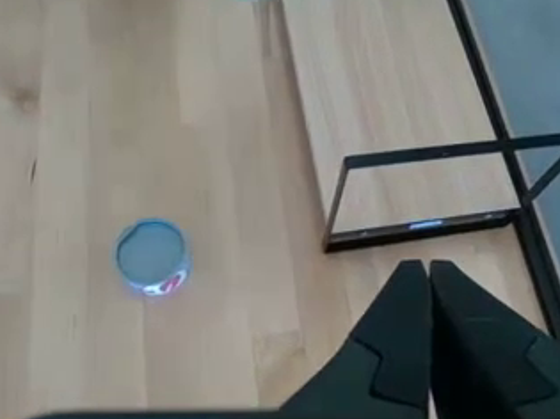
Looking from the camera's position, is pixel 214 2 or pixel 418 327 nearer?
pixel 418 327

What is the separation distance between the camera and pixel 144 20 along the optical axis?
698 millimetres

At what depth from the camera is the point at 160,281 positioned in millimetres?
536

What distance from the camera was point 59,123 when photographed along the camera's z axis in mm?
635

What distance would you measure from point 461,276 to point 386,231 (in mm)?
464

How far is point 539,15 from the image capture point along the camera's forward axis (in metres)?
1.873

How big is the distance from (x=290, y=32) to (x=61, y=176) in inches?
11.13

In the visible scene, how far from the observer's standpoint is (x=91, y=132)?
63.2 cm

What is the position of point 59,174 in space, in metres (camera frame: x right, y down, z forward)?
(-0.217, -0.035, 0.610)

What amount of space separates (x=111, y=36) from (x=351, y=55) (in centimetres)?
27.9

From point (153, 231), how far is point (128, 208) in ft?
0.174

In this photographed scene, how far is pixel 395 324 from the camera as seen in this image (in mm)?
76

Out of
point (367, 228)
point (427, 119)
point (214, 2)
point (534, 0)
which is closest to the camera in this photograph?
point (367, 228)

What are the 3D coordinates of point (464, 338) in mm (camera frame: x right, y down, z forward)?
(24, 17, 72)

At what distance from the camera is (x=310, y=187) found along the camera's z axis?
608mm

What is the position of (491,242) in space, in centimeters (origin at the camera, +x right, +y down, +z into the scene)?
(22.3, 3.5, 58.1)

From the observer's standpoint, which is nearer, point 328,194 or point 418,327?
point 418,327

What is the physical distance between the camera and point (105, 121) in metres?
0.638

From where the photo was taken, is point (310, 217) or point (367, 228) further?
point (310, 217)

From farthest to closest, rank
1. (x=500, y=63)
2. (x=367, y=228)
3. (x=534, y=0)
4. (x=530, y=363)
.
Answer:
1. (x=534, y=0)
2. (x=500, y=63)
3. (x=367, y=228)
4. (x=530, y=363)

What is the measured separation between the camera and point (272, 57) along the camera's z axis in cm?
67.9

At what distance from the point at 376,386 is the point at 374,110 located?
1.833 ft
